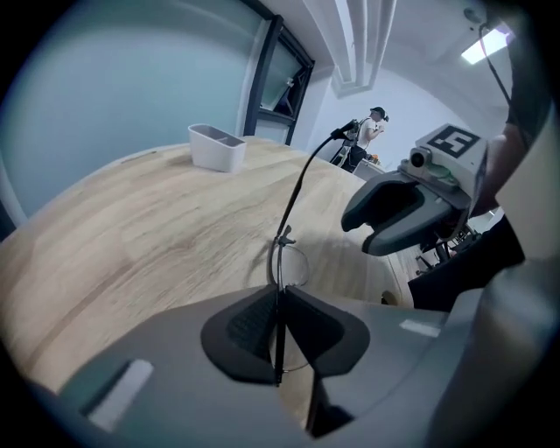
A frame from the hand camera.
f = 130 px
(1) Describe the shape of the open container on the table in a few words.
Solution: Rectangular with rounded corners
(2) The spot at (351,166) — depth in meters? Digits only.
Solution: 1.723
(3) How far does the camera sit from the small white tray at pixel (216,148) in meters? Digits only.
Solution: 0.248
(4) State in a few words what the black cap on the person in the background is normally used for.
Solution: Covering and shading the head
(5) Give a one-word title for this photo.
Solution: Grippers
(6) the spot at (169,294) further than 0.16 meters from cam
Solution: No
